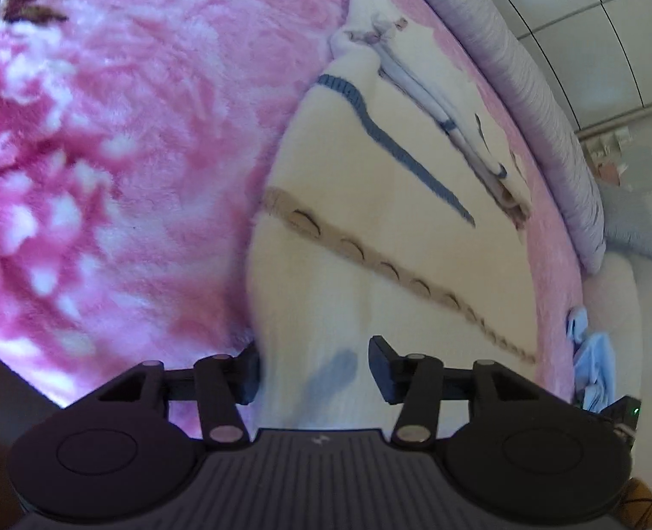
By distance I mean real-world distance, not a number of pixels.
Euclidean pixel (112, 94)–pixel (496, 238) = 41.0 cm.
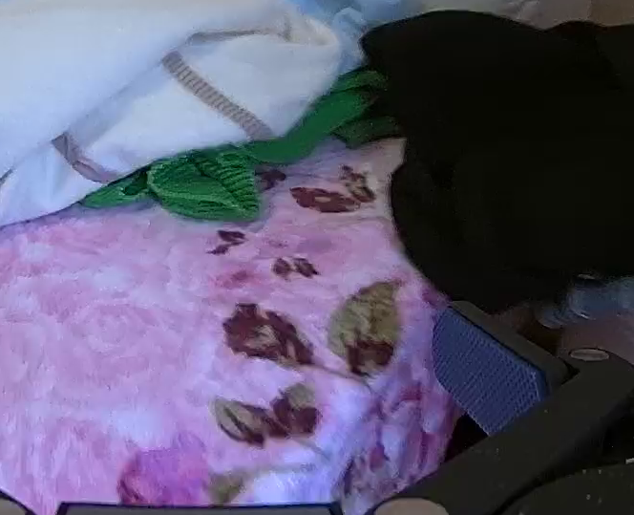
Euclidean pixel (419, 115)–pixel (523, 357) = 43.2 cm.
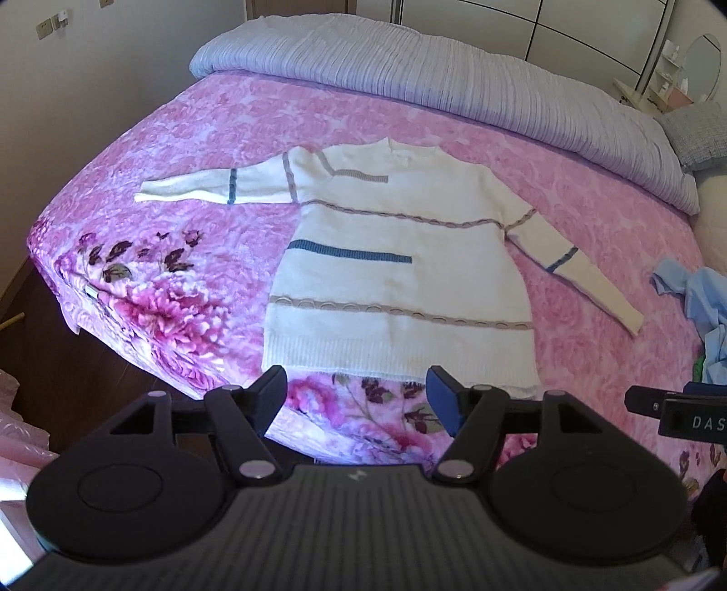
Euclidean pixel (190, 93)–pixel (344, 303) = 102.1 cm.
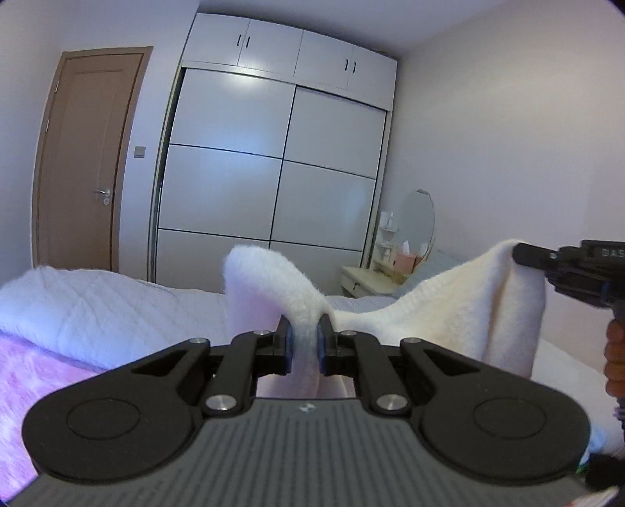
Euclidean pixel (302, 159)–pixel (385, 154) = 63.5 cm.
